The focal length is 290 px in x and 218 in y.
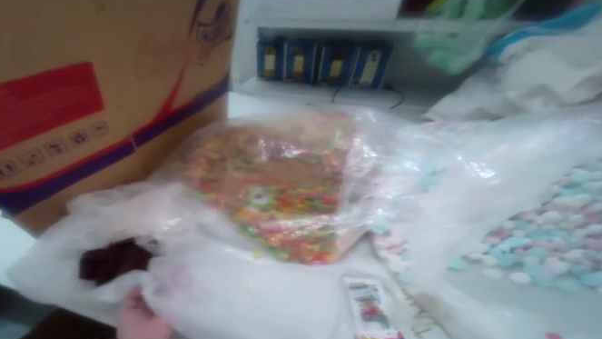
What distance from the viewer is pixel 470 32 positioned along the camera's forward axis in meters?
0.990

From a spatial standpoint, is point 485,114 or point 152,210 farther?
point 485,114

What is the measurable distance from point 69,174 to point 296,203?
43.5 cm

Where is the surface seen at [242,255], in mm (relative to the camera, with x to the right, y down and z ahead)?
(-102, 199, 477)

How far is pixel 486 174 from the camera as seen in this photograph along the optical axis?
513mm

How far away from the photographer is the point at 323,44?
1.325m

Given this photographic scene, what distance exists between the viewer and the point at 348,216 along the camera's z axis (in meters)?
0.546

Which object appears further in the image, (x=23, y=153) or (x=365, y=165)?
(x=365, y=165)

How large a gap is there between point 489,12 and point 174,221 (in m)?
1.076

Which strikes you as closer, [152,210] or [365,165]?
[152,210]

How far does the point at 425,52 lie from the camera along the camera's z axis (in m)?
1.053

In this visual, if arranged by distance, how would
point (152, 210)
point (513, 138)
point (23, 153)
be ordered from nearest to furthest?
point (23, 153)
point (152, 210)
point (513, 138)

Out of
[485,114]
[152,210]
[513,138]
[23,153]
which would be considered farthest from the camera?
[485,114]

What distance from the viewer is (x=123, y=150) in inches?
21.35

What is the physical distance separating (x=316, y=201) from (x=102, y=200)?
43.4 cm

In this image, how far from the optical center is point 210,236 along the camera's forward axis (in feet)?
1.684

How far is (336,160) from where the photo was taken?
723 mm

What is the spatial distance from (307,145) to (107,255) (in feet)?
1.773

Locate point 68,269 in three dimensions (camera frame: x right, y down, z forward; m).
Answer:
(-0.362, 0.201, 0.368)

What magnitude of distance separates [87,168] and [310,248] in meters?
0.440

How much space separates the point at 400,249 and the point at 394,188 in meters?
0.152

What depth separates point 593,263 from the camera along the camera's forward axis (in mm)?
561

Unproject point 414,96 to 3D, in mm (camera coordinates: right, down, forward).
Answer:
(453, -373, 1405)
